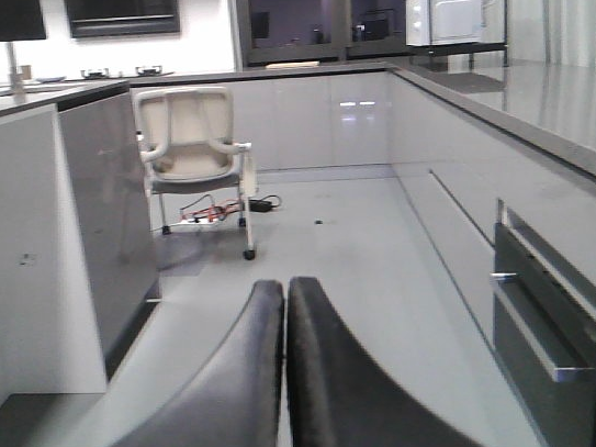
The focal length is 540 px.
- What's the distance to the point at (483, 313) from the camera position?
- 1.80 m.
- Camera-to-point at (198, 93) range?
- 2.50 m.
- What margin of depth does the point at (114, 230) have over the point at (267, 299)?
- 1.79 m.
